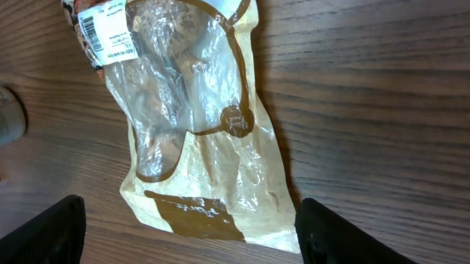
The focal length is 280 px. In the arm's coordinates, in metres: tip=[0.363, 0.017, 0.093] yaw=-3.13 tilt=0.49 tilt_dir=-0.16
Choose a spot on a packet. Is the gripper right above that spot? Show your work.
Packet: at (161, 12)
Spot straight below the gripper: (267, 121)
Offset right in the image ≈ -0.062 m
Offset up in the image ≈ 0.064 m
Image right, in the arm's axes = (cos(yaw), sin(yaw)) = (cos(-3.13), sin(-3.13)) = (-1.000, -0.012)
Image up, in the arm's axes = (-sin(yaw), cos(yaw)) = (0.012, -1.000)
Move = offset right · image right + offset up · image up = -0.062 · (-1.000, -0.012) + 0.064 · (0.012, -1.000) = (0.063, -0.063) m
New position = tip + move = (0.363, 0.017) + (0.063, -0.063) = (0.426, -0.046) m
Distance to move = √(0.063² + (-0.063)²) = 0.089 m
Lined up (within 0.02 m)? 0.089 ≥ 0.02, so no
